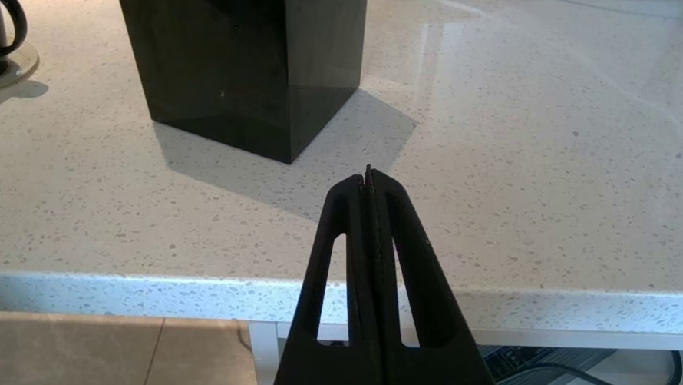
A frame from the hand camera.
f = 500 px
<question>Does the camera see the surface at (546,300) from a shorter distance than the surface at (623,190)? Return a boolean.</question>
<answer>True</answer>
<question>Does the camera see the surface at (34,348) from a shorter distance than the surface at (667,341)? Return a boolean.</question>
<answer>False</answer>
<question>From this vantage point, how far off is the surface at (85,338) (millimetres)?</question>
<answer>1101</answer>
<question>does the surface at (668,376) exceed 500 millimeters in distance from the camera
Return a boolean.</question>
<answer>True</answer>
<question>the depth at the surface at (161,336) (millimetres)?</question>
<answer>1119</answer>
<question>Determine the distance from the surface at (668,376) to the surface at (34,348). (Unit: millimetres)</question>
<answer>1451</answer>
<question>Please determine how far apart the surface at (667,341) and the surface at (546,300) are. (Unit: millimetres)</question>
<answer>90</answer>
